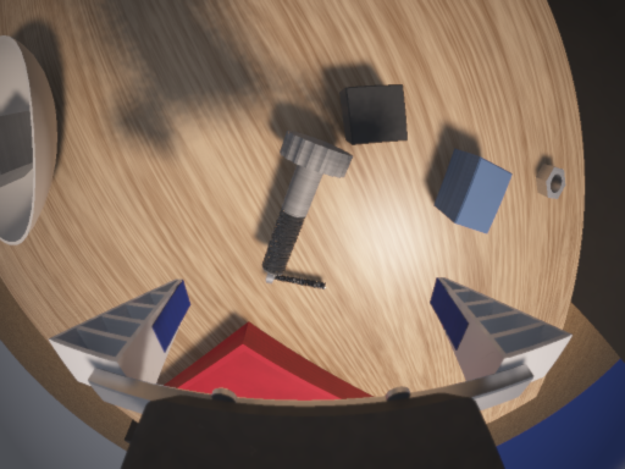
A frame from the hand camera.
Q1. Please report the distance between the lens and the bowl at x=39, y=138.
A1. In this image, the depth of the bowl at x=39, y=138 is roughly 9.9 cm.

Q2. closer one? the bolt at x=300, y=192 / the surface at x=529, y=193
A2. Between the bolt at x=300, y=192 and the surface at x=529, y=193, the one that comes first in depth is the bolt at x=300, y=192.

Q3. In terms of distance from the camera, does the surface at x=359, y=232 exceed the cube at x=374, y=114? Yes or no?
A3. Yes

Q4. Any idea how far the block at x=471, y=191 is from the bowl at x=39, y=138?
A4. The segment joining the block at x=471, y=191 and the bowl at x=39, y=138 has a length of 27.3 cm.

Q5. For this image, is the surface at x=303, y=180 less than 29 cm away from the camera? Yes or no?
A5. Yes

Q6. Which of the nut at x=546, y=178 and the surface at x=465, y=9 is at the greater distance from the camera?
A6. Comparing how far the nut at x=546, y=178 and the surface at x=465, y=9 are from the camera, the farther is the nut at x=546, y=178.

